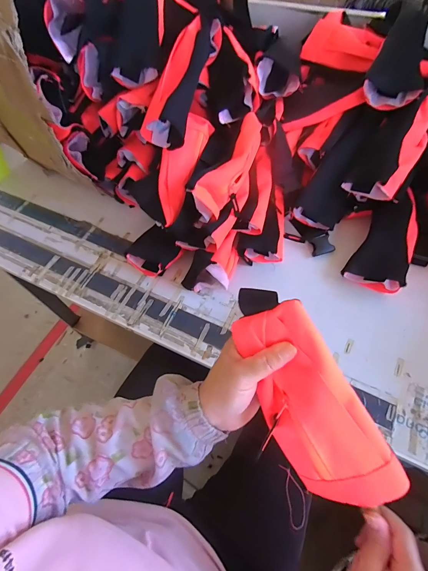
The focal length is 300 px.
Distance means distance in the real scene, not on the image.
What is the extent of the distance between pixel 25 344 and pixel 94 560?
1.336 metres

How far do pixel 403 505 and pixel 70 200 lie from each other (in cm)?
132.6

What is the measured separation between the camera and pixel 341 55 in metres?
0.631

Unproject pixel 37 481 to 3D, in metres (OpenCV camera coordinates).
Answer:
(-0.162, 0.180, 0.272)

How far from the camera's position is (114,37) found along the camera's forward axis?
0.551 m

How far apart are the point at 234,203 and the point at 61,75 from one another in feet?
1.472

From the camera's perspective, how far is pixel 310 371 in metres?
0.273

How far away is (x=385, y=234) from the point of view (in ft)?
1.843

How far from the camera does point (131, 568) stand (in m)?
0.247

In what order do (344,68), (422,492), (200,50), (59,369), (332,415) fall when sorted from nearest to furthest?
1. (332,415)
2. (200,50)
3. (344,68)
4. (422,492)
5. (59,369)

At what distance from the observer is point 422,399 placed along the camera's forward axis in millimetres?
464

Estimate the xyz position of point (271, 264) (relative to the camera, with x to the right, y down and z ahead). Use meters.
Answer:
(0.117, -0.042, 0.603)

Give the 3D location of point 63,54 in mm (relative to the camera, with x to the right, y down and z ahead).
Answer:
(-251, -386, 497)

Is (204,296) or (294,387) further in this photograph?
(204,296)

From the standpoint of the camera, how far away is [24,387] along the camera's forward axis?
1.226 m

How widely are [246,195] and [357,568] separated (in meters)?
0.538

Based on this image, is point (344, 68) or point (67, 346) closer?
point (344, 68)

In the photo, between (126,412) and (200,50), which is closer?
(126,412)

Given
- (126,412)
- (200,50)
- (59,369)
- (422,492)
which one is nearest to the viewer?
(126,412)

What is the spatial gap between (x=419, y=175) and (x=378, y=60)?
0.761ft

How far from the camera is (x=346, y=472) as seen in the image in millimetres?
297

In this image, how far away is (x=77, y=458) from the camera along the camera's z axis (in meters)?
0.293

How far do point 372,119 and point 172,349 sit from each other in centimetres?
58.2
